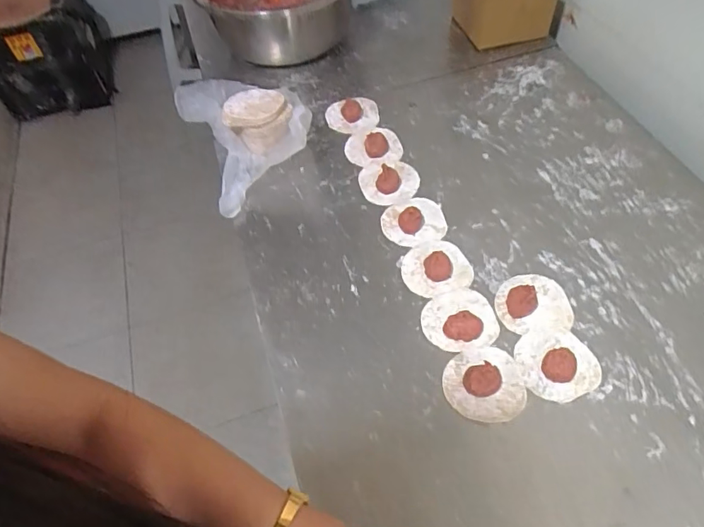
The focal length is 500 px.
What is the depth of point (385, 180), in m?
0.69
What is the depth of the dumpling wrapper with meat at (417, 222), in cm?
65.5
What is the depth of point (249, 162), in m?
0.70
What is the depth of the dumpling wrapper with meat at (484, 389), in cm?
51.7
